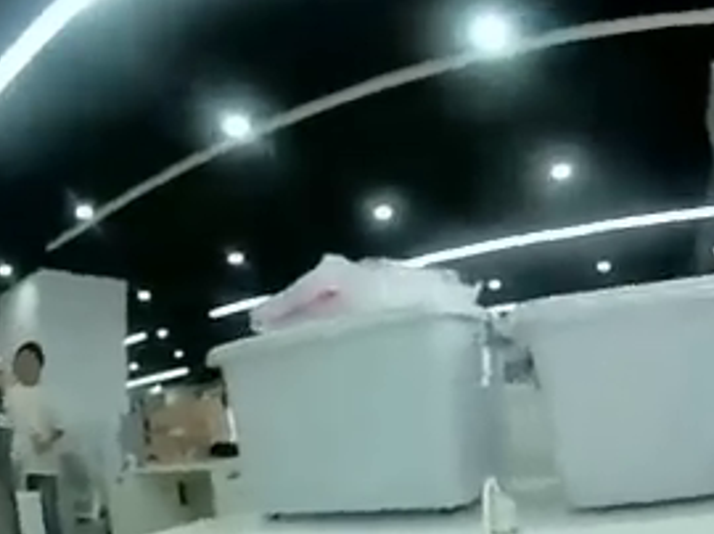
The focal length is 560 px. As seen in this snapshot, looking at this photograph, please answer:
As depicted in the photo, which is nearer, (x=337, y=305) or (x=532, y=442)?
(x=337, y=305)

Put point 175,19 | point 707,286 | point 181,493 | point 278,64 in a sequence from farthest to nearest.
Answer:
1. point 181,493
2. point 278,64
3. point 175,19
4. point 707,286

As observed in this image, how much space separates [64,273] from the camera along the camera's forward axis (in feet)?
16.36

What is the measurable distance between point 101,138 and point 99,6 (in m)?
1.22

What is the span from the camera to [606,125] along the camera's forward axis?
3.73m

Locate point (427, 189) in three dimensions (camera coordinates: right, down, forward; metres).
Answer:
(0.568, -0.665, 4.694)

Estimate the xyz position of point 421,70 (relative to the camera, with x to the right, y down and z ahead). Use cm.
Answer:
(30.0, -108.9, 293.5)

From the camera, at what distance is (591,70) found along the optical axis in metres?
3.21

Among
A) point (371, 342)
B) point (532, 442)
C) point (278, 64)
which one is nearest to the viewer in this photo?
point (371, 342)

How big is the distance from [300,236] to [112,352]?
2.14 metres

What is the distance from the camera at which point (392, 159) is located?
428.9 centimetres

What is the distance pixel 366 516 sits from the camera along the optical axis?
2.449 feet

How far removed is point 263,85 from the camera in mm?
3346

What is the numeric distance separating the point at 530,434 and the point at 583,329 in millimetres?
522

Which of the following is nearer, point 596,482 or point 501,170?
point 596,482

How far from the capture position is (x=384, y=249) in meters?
5.59

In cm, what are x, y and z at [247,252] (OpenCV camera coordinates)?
(-108.2, -17.2, 546.9)

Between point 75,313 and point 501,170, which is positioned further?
point 75,313

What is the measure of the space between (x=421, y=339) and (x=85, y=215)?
14.123ft

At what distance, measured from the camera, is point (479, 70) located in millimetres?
3313

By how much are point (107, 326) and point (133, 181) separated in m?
1.72

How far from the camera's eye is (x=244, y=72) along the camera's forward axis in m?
3.22

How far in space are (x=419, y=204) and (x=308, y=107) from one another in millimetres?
1890
